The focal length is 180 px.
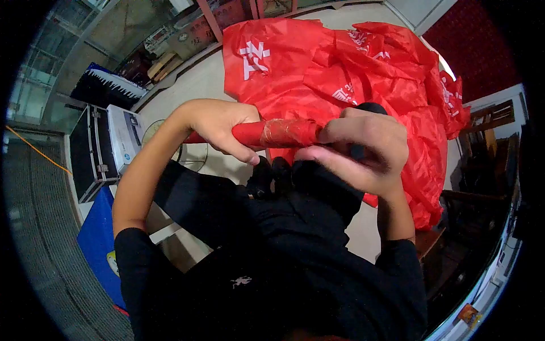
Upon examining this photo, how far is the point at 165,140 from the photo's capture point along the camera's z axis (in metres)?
0.20

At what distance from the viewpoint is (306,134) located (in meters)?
0.14

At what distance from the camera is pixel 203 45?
0.94 metres

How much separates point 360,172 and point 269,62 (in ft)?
3.55

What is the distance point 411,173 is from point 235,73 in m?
1.23

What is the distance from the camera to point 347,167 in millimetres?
140

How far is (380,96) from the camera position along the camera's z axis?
0.69 metres

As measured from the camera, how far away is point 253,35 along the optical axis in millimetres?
928

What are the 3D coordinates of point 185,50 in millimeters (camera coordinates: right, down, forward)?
(-546, -751, 884)

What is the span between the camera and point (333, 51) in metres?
0.81

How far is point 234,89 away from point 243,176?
1.773ft

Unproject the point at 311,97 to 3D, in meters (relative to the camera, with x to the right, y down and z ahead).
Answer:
(0.236, -0.359, 0.877)

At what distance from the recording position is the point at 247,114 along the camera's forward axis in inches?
8.19

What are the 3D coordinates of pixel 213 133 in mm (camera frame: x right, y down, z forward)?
(-62, -35, 190)

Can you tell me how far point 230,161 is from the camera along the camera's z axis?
3.082ft
